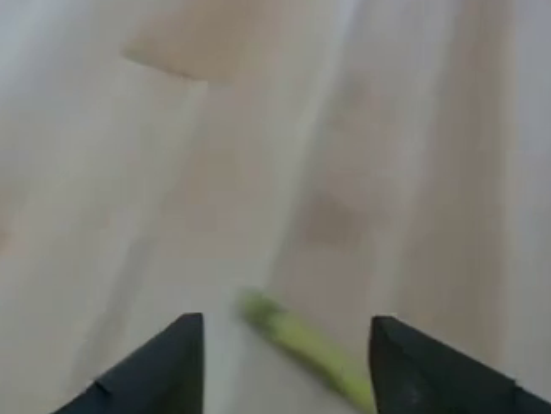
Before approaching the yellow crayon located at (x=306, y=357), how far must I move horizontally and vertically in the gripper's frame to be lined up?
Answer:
11 millimetres right, then 37 millimetres down
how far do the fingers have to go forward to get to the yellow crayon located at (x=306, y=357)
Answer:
Approximately 53 millimetres
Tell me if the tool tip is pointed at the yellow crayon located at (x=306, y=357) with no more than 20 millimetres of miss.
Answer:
Nope
